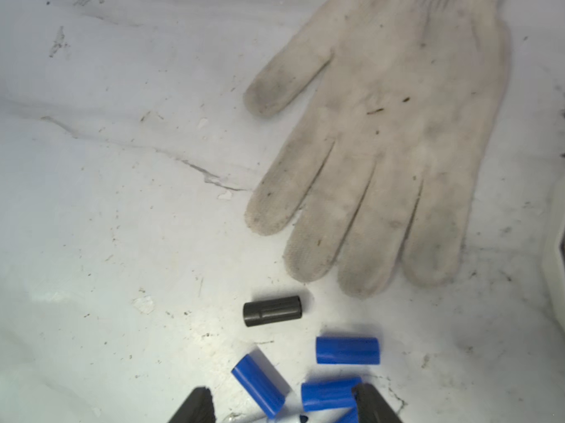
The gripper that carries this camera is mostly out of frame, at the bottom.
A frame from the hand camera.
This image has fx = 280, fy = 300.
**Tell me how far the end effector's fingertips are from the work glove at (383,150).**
About 13.4 centimeters straight-line.

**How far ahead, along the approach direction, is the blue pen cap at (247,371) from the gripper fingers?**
The blue pen cap at (247,371) is 5.4 centimeters ahead.

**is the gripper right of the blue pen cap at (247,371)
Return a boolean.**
true

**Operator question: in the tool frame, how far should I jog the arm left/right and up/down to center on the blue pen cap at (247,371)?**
Aligning the claw with the blue pen cap at (247,371) in the gripper's own frame takes 1.8 centimeters left and 5.2 centimeters down.

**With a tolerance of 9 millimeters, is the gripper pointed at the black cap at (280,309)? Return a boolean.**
false

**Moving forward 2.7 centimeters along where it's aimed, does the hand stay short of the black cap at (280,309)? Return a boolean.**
true

